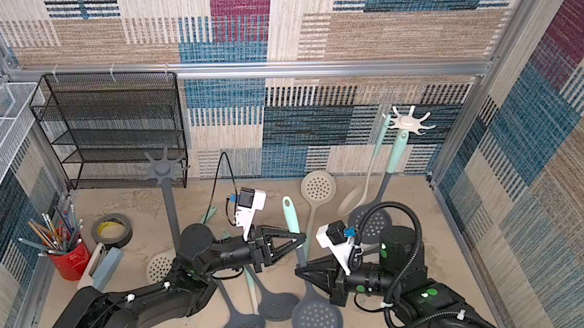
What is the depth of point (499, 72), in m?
0.953
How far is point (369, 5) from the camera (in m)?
0.852
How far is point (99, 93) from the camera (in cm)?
102.5
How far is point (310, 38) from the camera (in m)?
0.914
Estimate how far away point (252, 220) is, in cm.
70.6
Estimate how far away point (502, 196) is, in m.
0.960
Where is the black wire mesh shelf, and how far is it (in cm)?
(105, 128), 110.2 cm
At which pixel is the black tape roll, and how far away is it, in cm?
(128, 227), 108.8 cm
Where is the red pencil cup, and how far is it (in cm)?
(69, 256), 93.2 cm
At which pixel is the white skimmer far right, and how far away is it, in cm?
(318, 187), 117.5 cm
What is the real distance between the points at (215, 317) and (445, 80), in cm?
85.1
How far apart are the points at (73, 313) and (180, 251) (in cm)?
19.7
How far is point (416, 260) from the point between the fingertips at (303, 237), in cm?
19.6
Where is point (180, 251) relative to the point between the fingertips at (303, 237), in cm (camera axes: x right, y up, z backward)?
-21.8, -1.9, 7.5
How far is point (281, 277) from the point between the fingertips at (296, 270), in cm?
26.4
